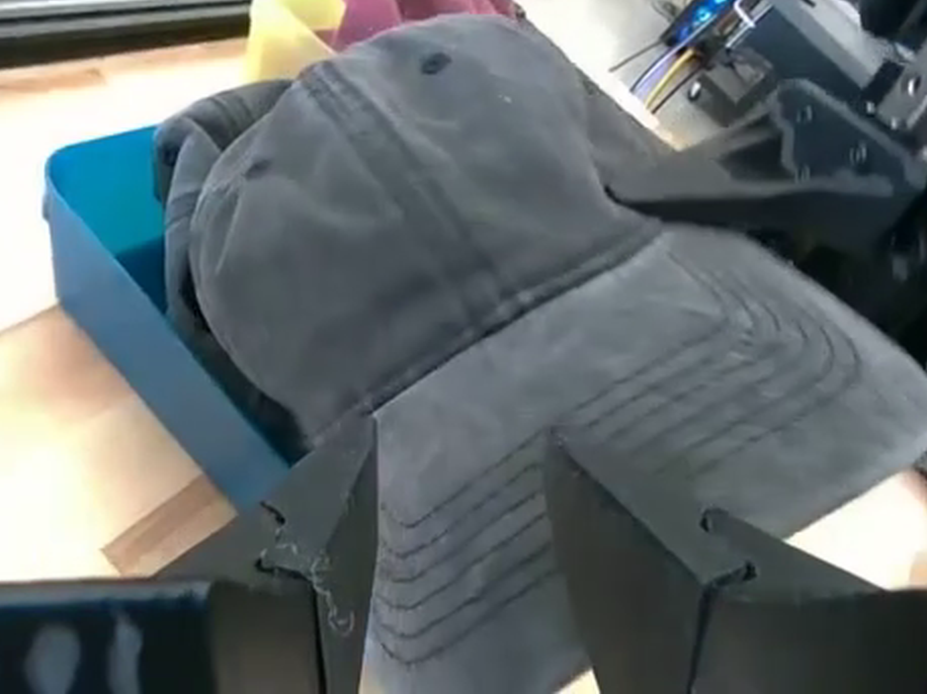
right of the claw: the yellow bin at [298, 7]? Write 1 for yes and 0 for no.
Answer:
0
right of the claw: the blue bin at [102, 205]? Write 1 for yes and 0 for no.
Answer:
0
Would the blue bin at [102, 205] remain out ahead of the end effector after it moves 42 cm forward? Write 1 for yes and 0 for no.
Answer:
0
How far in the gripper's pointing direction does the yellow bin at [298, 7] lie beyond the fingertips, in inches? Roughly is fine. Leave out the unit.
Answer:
12
